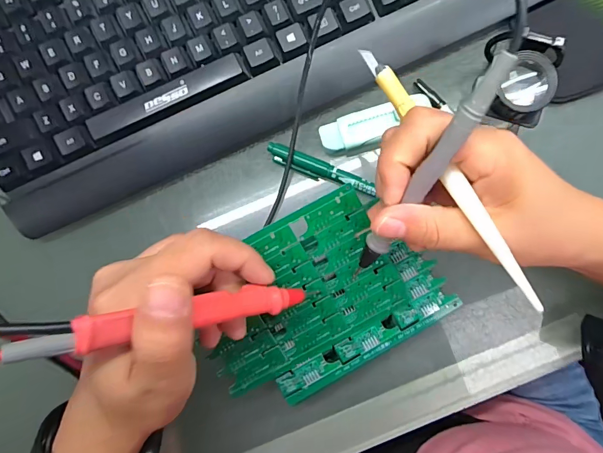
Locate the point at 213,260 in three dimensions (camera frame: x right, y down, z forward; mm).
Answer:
(-39, 15, 175)

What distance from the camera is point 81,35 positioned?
0.27 meters

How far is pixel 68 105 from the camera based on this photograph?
27.5cm

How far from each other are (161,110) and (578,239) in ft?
0.87

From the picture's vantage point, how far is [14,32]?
277mm

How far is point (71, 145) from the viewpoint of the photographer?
10.93 inches

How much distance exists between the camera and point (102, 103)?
0.900 ft

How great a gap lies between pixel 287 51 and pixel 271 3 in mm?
33

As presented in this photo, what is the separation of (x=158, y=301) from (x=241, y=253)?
5.0 centimetres

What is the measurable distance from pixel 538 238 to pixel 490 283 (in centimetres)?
12.9

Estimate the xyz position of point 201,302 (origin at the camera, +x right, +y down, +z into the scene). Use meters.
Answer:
(-0.044, 0.034, 0.175)

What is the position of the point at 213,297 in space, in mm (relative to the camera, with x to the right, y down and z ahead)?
(-40, 33, 180)

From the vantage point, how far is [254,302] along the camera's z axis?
7.63 inches

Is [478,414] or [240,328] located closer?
[240,328]

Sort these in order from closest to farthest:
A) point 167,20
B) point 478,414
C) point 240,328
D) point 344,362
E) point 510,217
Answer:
point 510,217 → point 240,328 → point 344,362 → point 167,20 → point 478,414

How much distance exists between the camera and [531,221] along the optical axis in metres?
0.17

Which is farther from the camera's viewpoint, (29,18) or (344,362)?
(29,18)

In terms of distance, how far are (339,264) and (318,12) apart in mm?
171

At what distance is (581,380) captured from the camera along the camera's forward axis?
0.44m

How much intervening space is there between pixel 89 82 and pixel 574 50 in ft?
1.15

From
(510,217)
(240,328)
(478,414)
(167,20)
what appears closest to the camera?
(510,217)

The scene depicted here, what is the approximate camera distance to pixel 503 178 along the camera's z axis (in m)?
0.16
